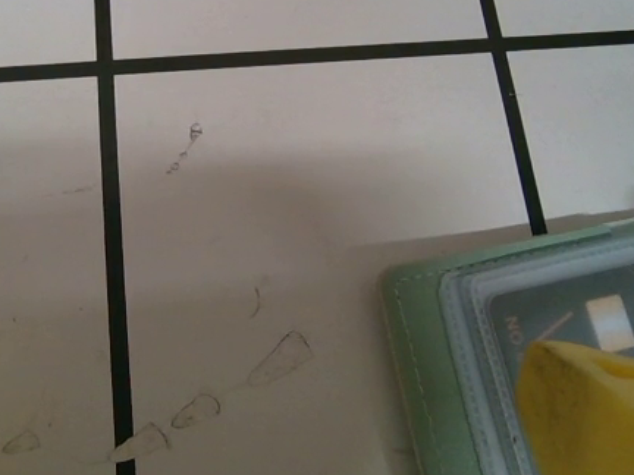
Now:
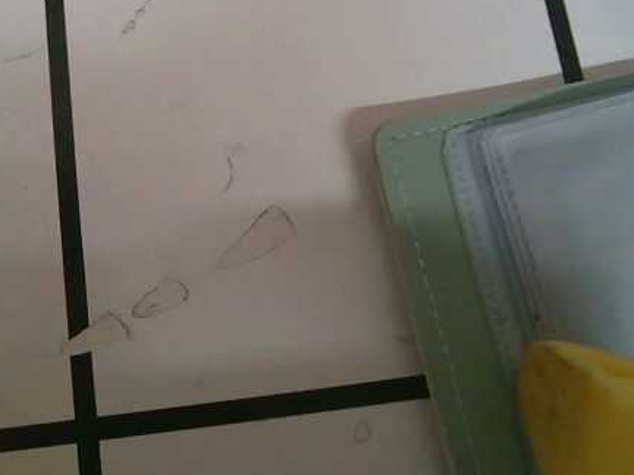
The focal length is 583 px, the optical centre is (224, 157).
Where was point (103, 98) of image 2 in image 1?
[149, 231]
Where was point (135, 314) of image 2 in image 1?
[174, 425]
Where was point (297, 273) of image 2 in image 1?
[312, 390]
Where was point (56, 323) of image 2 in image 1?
[104, 432]
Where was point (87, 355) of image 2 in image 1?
[131, 462]
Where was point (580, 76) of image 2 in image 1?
[544, 229]
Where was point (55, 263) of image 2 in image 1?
[104, 377]
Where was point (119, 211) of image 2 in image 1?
[162, 332]
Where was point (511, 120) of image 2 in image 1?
[491, 269]
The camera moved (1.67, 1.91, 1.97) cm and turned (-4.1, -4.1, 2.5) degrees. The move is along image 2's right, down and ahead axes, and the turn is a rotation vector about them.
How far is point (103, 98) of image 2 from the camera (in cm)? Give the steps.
Same point in image 1: (149, 231)
Lens distortion: small
Without the rotation = (149, 231) rotated by (4.1, 4.1, -2.5) degrees = (194, 191)
Parallax in y = 191 - 98 = 93 px
Pixels from centre = 191 - 157 = 34 px
Depth = (focal length * move down - pixels from centre * move ahead) / parallax = (583 * 1.91 - 34 * 1.97) / 93 = (1113.53 - 66.98) / 93 = 1046.55 / 93 = 11.3 cm
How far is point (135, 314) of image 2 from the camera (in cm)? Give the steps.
Same point in image 1: (174, 425)
Lens distortion: small
Without the rotation = (174, 425) rotated by (4.1, 4.1, -2.5) degrees = (227, 376)
Parallax in x = 227 - 135 = 92 px
Pixels from centre = 227 - 224 = 3 px
Depth = (focal length * move right - pixels from centre * move ahead) / parallax = (583 * 1.67 - 3 * 1.97) / 92 = (973.61 - 5.91) / 92 = 967.7 / 92 = 10.5 cm
